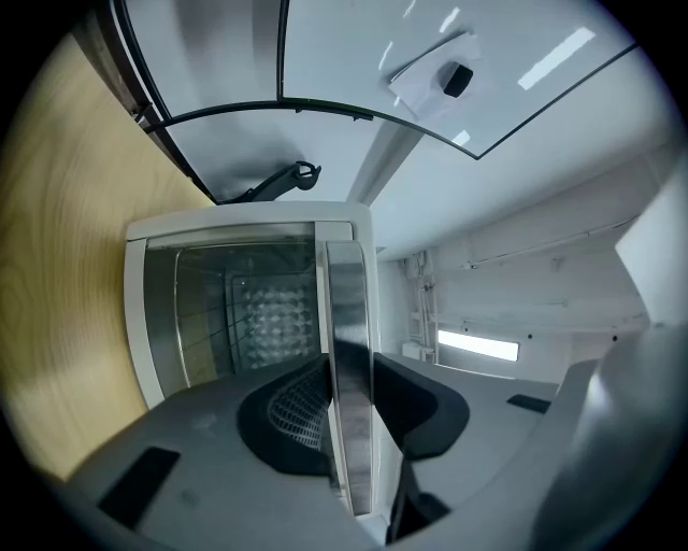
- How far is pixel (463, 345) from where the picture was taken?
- 1.69 m
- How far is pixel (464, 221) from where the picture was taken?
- 1.54 m
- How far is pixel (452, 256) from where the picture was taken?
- 2.20 m
